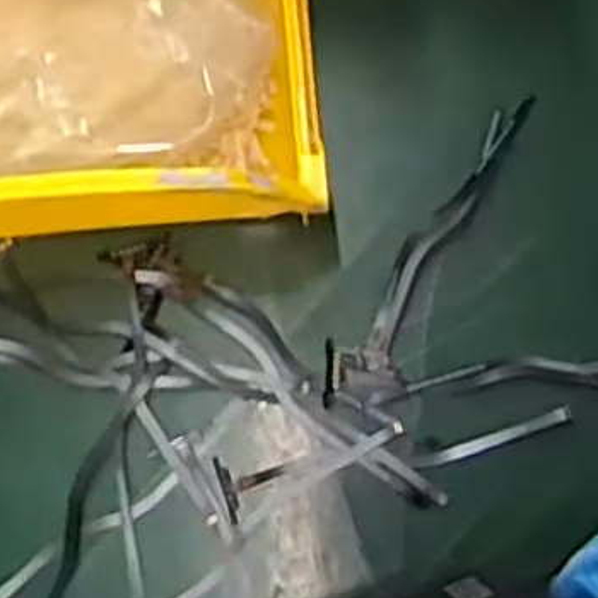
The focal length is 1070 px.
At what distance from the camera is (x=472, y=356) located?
1.138ft

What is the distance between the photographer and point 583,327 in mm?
350

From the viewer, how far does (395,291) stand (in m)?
0.35

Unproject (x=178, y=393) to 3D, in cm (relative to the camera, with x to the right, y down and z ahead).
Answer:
(-3.8, 2.9, 34.7)

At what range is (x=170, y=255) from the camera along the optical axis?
356 mm

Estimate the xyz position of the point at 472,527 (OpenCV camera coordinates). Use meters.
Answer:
(0.054, 0.070, 0.337)

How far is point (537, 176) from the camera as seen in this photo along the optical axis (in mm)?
356

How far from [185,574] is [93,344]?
0.08 metres

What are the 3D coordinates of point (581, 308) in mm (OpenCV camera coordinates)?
(94, 3, 351)

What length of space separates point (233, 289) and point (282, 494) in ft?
0.22

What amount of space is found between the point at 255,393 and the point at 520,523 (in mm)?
92

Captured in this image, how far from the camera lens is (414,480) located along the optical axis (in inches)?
13.46

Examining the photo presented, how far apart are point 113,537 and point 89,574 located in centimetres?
1.3

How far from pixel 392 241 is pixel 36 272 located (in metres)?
0.12

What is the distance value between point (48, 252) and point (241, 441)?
0.09 meters

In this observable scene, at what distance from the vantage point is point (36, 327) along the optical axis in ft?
1.15

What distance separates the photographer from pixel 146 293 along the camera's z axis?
1.159 feet

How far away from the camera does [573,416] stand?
0.34 meters
